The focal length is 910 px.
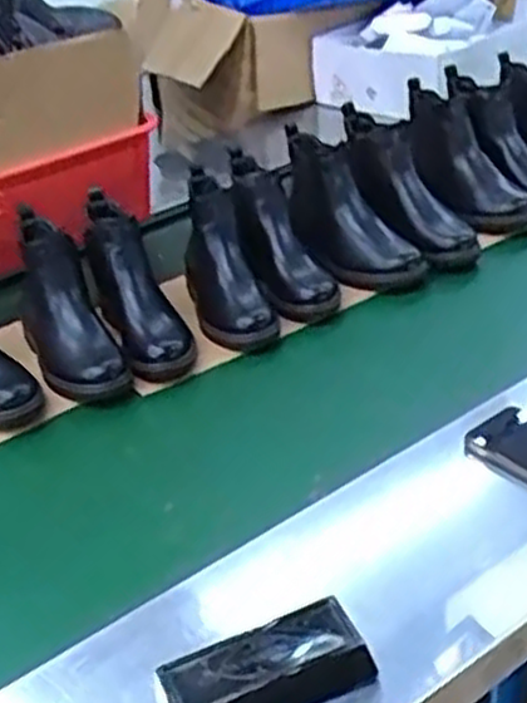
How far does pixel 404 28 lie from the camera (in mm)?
1703

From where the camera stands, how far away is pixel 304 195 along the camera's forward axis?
1.307 metres

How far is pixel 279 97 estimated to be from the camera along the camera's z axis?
69.79 inches

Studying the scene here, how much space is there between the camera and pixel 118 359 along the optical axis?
3.508 ft

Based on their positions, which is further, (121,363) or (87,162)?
(87,162)

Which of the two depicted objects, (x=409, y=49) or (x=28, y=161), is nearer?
(x=28, y=161)

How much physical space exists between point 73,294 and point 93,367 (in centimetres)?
8.9

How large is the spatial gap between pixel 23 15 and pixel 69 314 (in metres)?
0.405

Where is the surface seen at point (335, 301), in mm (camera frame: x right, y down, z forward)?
(93, -62, 1191)

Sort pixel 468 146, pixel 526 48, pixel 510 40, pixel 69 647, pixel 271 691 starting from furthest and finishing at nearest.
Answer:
1. pixel 510 40
2. pixel 526 48
3. pixel 468 146
4. pixel 69 647
5. pixel 271 691

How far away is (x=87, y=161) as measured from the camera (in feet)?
4.208

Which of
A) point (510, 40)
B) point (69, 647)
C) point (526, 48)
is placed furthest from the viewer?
point (510, 40)

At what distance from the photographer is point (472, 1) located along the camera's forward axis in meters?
1.820

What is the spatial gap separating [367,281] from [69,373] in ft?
1.335

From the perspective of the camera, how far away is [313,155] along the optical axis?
1293 mm

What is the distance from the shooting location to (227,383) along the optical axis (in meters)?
1.082

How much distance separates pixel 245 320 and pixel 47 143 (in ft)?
1.178

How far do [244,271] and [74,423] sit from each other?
0.296m

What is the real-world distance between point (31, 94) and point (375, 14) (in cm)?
78.2

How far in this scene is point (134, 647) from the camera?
71.4 cm

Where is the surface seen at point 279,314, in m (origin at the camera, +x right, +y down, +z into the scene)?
(0.020, -0.044, 1.152)

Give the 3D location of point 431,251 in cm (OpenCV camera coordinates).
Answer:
(22.0, -12.8, 122.2)

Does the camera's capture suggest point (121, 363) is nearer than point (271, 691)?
No
